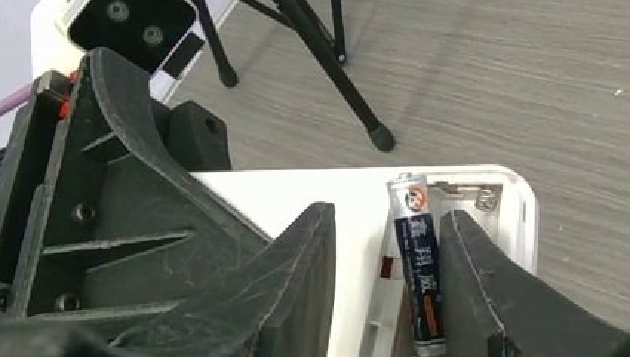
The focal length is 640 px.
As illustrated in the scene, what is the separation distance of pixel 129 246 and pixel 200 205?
0.99 inches

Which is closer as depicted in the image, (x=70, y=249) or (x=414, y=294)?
(x=414, y=294)

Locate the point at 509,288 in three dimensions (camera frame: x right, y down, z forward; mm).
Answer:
(29, 16, 94)

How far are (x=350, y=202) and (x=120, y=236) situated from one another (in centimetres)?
8.1

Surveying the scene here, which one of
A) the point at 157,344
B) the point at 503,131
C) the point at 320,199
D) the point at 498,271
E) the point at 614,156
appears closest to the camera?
the point at 157,344

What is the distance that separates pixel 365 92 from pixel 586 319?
0.543 meters

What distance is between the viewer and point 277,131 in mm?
644

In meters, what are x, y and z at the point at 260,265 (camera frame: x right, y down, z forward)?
(-0.009, 0.014, 0.107)

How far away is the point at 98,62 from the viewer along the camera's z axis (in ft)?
0.751

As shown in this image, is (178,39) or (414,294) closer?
(414,294)

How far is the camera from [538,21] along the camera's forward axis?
0.556m

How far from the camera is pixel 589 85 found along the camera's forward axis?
501 millimetres

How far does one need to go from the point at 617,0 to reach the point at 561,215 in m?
0.211

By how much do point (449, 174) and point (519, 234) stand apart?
0.023 metres

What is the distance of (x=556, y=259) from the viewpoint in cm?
44.9

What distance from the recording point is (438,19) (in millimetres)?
614

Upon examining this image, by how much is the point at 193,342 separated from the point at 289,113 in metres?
0.578

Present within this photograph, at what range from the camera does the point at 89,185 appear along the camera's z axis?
0.219 m

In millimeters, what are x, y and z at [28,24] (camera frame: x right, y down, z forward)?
(-292, -160, 696)

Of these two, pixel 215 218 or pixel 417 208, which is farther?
pixel 215 218

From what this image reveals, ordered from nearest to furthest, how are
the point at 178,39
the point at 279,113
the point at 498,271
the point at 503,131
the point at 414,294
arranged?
the point at 498,271 < the point at 414,294 < the point at 178,39 < the point at 503,131 < the point at 279,113

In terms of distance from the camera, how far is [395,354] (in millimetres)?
144

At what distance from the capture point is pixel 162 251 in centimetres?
19.6
